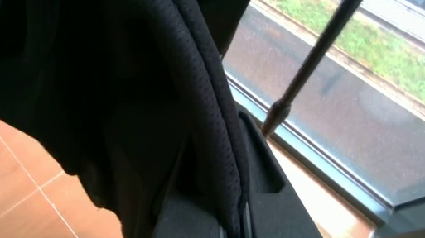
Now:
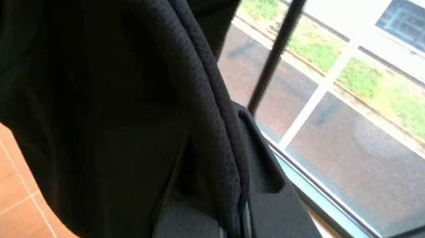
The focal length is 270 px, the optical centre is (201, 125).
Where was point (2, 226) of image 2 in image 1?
[15, 221]
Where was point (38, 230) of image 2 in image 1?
[52, 222]
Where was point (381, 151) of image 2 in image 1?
[398, 122]
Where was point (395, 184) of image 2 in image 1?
[410, 154]
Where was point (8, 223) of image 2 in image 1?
[21, 217]
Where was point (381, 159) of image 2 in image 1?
[397, 129]
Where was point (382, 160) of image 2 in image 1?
[398, 131]
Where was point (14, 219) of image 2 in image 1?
[26, 213]
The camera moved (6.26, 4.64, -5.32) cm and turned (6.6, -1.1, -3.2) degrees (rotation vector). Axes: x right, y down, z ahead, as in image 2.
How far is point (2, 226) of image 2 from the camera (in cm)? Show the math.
Match in image 1: (15, 221)
Lens distortion: too large to triangulate
Estimated depth ~ 99.8 cm
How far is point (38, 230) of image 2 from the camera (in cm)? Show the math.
Match in image 1: (52, 222)
Lens distortion: small
Without the rotation = (52, 222) rotated by (-6.6, 1.1, 3.2) degrees = (46, 249)
Disparity in y = 249 - 230 = 19 px
Pixels from centre = 249 - 125 = 124 px
Depth = (focal length * move down - pixels from centre * move ahead) / disparity = (270 * 4.64 - 124 * (-5.32)) / 19 = (1252.8 - (-659.68)) / 19 = 1912.48 / 19 = 100.7 cm
